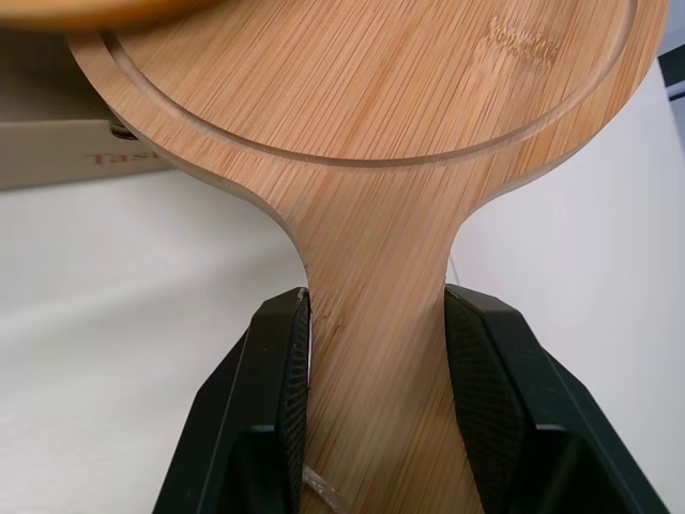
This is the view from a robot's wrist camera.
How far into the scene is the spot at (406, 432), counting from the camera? 8.6 cm.
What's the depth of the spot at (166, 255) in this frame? 21.0 cm.
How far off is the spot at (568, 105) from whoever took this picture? 11.8 cm.
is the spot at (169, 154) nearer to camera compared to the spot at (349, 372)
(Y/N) N.
